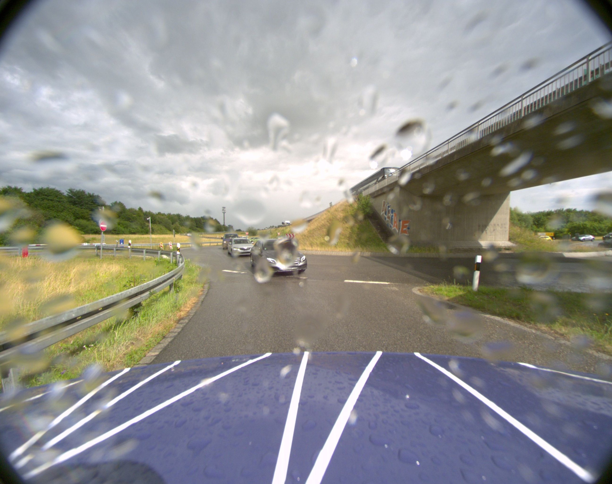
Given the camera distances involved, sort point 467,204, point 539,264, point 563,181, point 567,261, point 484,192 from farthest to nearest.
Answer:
point 467,204
point 484,192
point 563,181
point 567,261
point 539,264

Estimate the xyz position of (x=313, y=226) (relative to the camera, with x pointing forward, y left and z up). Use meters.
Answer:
(30.39, -0.84, 2.57)

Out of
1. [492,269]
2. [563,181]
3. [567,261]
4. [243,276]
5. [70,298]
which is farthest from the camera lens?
[563,181]

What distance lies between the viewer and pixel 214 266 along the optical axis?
1279 cm

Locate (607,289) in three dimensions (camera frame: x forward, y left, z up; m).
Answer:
(6.85, -9.58, -1.44)

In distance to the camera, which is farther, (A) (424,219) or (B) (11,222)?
(B) (11,222)

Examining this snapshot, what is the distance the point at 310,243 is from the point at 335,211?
25.5 ft

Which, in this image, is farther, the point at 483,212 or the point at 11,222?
the point at 11,222

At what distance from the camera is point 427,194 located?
61.7 feet

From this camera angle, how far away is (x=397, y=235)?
20.5 metres

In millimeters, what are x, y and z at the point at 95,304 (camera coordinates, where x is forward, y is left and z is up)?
(5988, 5895, -1656)

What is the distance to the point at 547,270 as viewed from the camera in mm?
10040

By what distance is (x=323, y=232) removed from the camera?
79.1 feet

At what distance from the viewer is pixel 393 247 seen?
18.8 meters

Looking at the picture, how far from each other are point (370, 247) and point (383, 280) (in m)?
11.4

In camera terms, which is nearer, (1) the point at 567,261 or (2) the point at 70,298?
(2) the point at 70,298

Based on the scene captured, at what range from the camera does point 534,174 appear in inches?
518

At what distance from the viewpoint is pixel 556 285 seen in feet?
24.5

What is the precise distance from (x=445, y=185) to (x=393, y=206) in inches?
210

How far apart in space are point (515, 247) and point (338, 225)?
16.6 metres

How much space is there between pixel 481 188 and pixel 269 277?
60.4 feet

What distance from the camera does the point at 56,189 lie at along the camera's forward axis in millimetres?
77454

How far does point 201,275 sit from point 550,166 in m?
18.2
